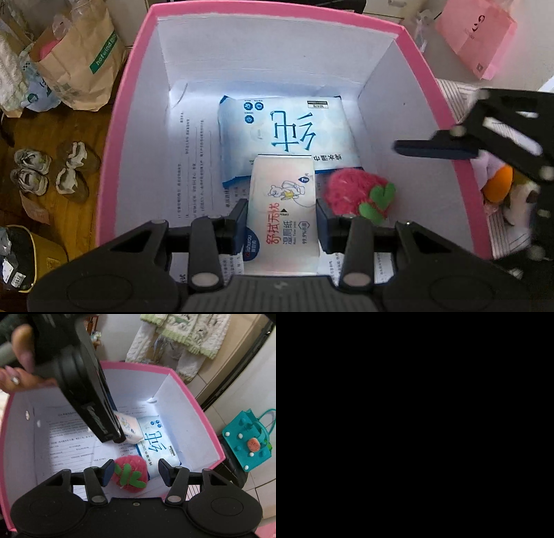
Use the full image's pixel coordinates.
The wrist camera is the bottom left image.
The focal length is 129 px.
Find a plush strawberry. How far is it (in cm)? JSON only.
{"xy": [131, 473], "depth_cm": 18.6}
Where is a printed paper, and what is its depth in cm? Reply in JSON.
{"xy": [69, 438], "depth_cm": 21.4}
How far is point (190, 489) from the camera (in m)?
0.25
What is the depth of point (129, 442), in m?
0.21
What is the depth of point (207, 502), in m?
0.05
